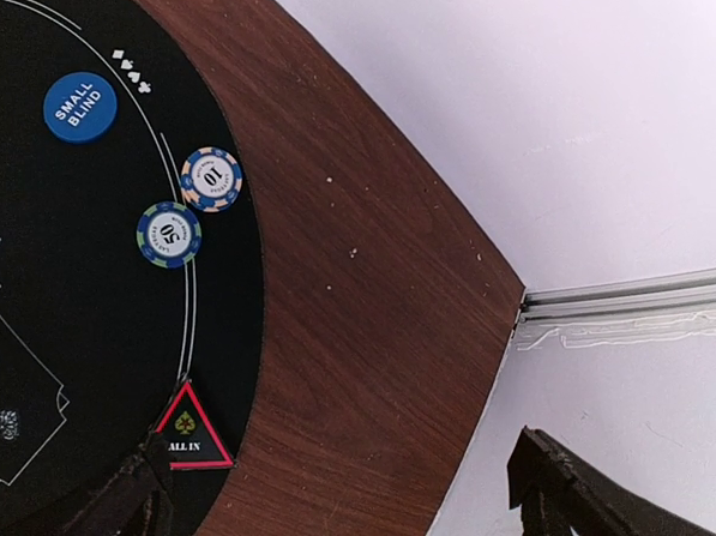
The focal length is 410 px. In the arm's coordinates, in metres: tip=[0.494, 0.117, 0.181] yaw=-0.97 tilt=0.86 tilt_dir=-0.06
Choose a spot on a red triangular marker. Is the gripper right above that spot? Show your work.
Red triangular marker: at (197, 449)
Where the gripper would land: (191, 392)
Error right in the image ≈ 0.001 m
Error up in the image ≈ -0.035 m
Image right, in the arm's axes = (cos(yaw), sin(yaw)) = (cos(-0.97), sin(-0.97)) = (0.565, -0.825)
Image up, in the arm's axes = (-sin(yaw), cos(yaw)) = (0.825, 0.565)
Move = error right * image right + error up * image up = 0.001 * (0.565, -0.825) + (-0.035) * (0.825, 0.565) = (-0.028, -0.021) m
New position = tip + move = (0.494, 0.117) + (-0.028, -0.021) = (0.466, 0.096) m
Length of the move = sqrt((-0.028)^2 + (-0.021)^2) = 0.035 m
Lined up (within 0.02 m)? 0.035 >= 0.02, so no
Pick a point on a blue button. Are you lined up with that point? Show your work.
Blue button: at (80, 103)
Where the gripper would land: (191, 392)
Error right in the image ≈ -0.086 m
Error up in the image ≈ 0.168 m
Image right, in the arm's axes = (cos(yaw), sin(yaw)) = (cos(-0.97), sin(-0.97)) = (0.565, -0.825)
Image up, in the arm's axes = (-sin(yaw), cos(yaw)) = (0.825, 0.565)
Move = error right * image right + error up * image up = -0.086 * (0.565, -0.825) + 0.168 * (0.825, 0.565) = (0.090, 0.166) m
New position = tip + move = (0.494, 0.117) + (0.090, 0.166) = (0.584, 0.283) m
Length of the move = sqrt(0.090^2 + 0.166^2) = 0.189 m
Lined up (within 0.02 m)? 0.189 >= 0.02, so no
